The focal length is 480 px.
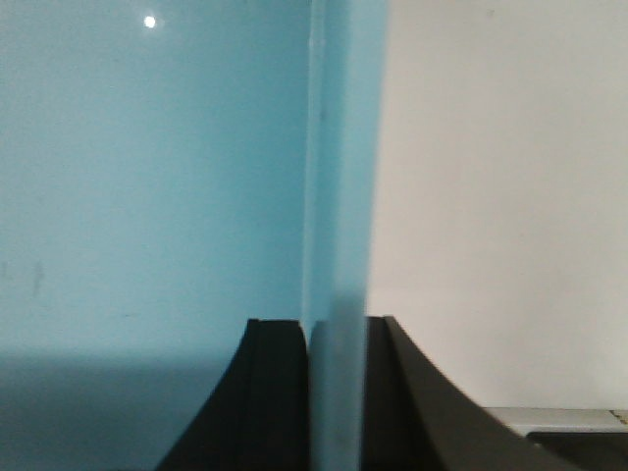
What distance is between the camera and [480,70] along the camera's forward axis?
266mm

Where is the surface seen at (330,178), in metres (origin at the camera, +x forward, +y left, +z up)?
(0.171, -0.006, 0.015)

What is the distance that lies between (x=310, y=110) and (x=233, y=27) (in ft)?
0.136

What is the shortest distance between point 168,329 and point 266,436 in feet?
0.479

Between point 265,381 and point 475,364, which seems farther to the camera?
point 475,364

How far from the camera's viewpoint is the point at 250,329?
105 millimetres

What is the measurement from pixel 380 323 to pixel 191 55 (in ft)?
0.428

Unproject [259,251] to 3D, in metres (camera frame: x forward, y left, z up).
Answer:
(0.201, 0.022, -0.013)

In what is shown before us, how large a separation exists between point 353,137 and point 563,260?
150mm

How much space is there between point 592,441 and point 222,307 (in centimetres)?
23.3

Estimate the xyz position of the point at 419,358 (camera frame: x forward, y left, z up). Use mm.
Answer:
(90, -20, -26)

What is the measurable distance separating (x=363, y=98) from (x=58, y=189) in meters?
0.149

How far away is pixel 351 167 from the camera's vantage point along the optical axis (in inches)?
8.91

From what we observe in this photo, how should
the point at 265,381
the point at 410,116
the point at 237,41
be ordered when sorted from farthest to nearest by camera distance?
the point at 410,116
the point at 237,41
the point at 265,381

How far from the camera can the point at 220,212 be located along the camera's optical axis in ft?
0.651

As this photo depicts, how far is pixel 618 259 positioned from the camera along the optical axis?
0.937 ft

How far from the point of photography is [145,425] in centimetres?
20.6

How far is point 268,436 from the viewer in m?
0.071

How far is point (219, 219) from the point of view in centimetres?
19.9

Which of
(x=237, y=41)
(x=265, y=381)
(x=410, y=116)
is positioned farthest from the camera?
(x=410, y=116)

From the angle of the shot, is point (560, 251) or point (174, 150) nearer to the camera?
point (174, 150)

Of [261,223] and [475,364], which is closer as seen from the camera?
[261,223]

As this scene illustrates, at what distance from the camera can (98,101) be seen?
0.611 ft
